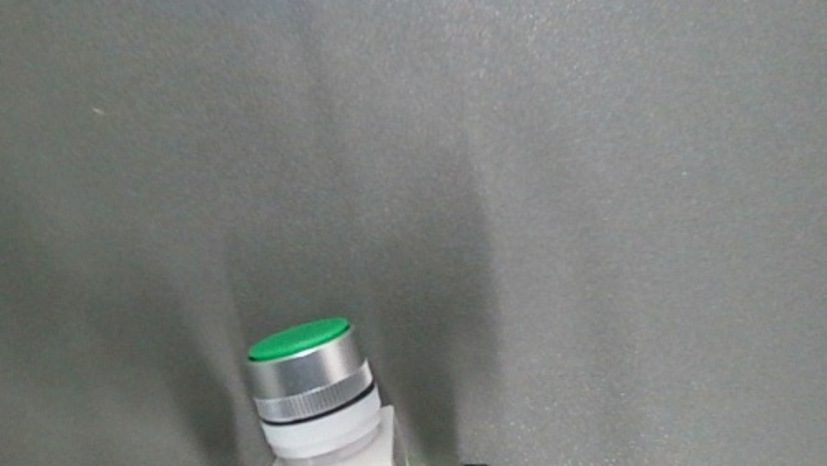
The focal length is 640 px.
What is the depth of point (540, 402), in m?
0.170
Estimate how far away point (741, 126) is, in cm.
15.8
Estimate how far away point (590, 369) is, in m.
0.169
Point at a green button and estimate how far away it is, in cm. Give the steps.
Position in the image: (289, 342)
Edge pixels: (248, 356), (348, 322)
Span in pixels = sqrt((348 - 248)^2 + (356 - 322)^2) = 106 px
True span ≈ 2.4 cm
Distance from the camera = focal length * true span / span in pixels = 640 * 2.4 / 106 = 14.5 cm
